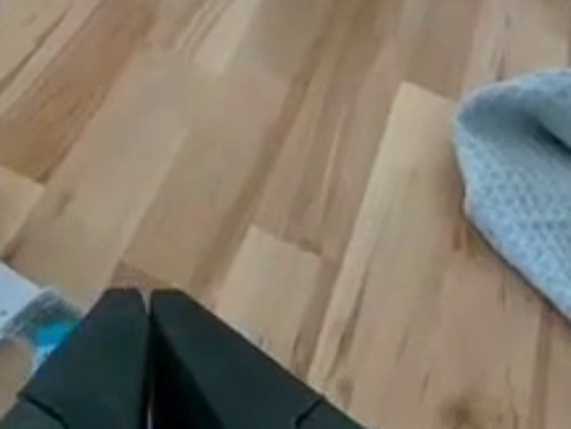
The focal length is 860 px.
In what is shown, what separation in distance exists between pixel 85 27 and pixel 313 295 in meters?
0.186

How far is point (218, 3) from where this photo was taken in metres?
0.491

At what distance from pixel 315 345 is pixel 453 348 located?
0.062 meters

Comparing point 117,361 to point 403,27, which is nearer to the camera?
point 117,361

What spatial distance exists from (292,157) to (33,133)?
0.419ft

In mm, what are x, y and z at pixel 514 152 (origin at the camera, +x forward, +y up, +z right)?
(450, 31, 106)

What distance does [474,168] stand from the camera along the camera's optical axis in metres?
0.439

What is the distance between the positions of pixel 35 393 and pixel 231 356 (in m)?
0.020

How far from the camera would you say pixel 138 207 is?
379 mm

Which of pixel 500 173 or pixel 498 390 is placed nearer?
pixel 498 390

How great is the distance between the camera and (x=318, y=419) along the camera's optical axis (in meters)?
0.072

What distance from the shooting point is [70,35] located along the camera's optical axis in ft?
1.424

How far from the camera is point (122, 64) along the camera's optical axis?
0.434 meters

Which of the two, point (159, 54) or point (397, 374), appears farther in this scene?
point (159, 54)

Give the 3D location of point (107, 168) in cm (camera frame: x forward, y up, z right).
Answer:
(38.7, 2.1, -8.2)

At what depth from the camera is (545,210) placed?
1.436 ft

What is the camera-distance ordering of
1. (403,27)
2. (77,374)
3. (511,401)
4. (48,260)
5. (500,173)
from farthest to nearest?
1. (403,27)
2. (500,173)
3. (511,401)
4. (48,260)
5. (77,374)

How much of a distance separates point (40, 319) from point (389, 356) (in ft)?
0.542

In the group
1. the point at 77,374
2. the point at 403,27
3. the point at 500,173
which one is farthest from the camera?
the point at 403,27

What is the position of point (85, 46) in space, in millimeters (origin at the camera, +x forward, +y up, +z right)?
(434, 87, -103)

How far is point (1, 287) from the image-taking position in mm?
327

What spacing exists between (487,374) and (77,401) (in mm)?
337

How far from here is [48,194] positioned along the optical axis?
36.7cm
